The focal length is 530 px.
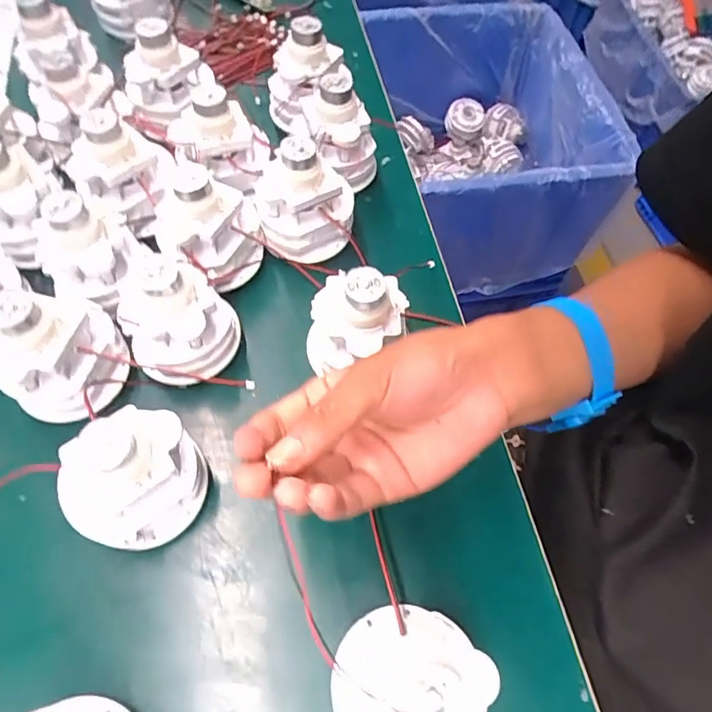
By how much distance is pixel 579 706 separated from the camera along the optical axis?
27.5 centimetres

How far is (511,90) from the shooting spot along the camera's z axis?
1.00m

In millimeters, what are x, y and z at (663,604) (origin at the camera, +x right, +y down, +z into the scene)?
(164, 133, 281)

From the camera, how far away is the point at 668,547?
0.28 m

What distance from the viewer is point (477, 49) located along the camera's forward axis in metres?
0.93

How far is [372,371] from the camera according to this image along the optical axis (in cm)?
23.4

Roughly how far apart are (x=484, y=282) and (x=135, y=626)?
71.7 centimetres

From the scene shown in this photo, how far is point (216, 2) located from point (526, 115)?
25.78 inches

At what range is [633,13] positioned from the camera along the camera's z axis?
1383mm

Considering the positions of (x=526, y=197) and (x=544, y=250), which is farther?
(x=544, y=250)

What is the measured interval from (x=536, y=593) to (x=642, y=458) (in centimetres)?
10.8

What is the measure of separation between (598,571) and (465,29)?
899 mm

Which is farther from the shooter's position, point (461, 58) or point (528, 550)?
point (461, 58)

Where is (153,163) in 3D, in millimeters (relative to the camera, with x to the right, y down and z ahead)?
(-144, -137, 374)

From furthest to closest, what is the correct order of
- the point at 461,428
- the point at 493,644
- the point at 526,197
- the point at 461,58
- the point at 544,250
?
the point at 461,58, the point at 544,250, the point at 526,197, the point at 493,644, the point at 461,428

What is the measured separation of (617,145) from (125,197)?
0.69 metres

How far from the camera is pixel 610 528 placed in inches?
12.11

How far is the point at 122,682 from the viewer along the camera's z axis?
0.27 metres

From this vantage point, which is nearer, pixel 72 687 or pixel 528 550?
pixel 72 687

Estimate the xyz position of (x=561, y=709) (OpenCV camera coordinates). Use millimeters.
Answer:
(107, 184, 274)

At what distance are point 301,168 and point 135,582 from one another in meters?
0.27

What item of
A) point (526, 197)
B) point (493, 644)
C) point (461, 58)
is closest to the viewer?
point (493, 644)

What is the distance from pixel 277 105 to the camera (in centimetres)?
45.1
